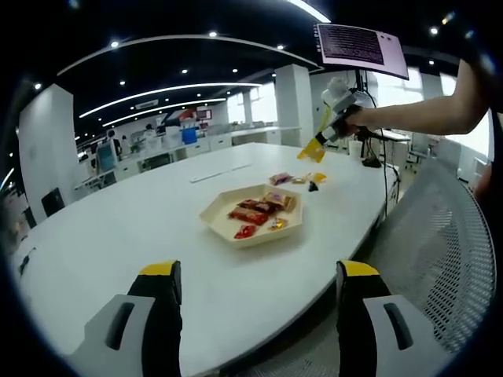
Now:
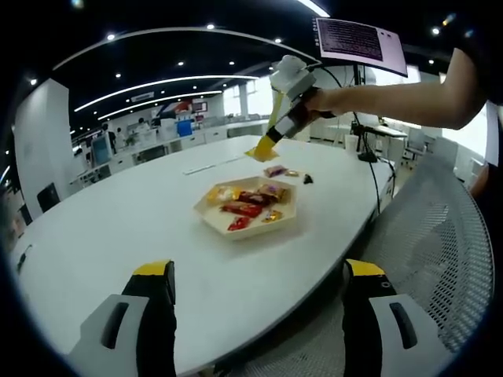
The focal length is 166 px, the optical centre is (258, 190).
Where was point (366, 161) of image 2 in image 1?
[370, 166]
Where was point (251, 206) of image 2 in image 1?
[257, 213]
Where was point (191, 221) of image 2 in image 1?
[197, 228]
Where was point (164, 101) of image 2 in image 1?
[168, 109]
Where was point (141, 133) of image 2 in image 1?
[146, 141]
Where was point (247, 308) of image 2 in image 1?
[252, 314]
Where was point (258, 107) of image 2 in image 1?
[262, 114]
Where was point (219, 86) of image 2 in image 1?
[223, 93]
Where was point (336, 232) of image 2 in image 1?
[341, 238]
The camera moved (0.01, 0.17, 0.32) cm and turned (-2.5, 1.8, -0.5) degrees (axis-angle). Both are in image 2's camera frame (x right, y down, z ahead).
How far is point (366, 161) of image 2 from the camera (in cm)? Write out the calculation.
Match in image 1: (370, 166)
Lens distortion: too large to triangulate
Depth by eye ~ 59.7 cm
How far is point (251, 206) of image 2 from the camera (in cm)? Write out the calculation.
Match in image 1: (257, 213)
Lens distortion: small
With the camera's turn undone = (257, 213) rotated by (2.5, -1.8, 0.5) degrees = (252, 206)
Parallax in x = 252 - 251 = 1 px, too small to triangulate
Depth by eye ~ 32.8 cm
